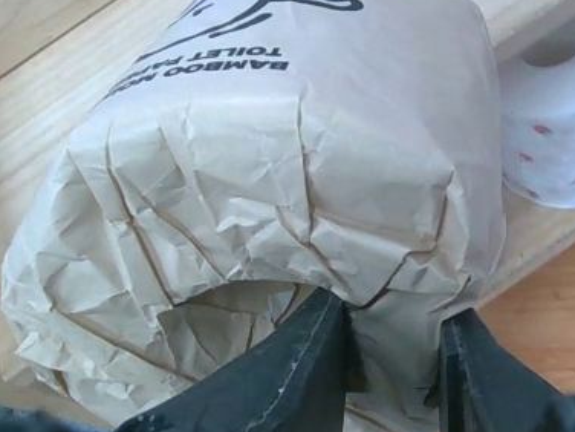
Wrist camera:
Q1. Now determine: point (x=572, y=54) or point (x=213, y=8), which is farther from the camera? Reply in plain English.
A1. Comparing point (x=572, y=54) with point (x=213, y=8), the object at greater depth is point (x=572, y=54).

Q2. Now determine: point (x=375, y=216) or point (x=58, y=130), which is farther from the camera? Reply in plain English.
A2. Comparing point (x=375, y=216) with point (x=58, y=130), the object at greater depth is point (x=58, y=130).

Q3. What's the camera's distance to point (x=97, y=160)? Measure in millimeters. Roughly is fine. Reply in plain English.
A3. From the lens, point (x=97, y=160) is about 127 mm away.

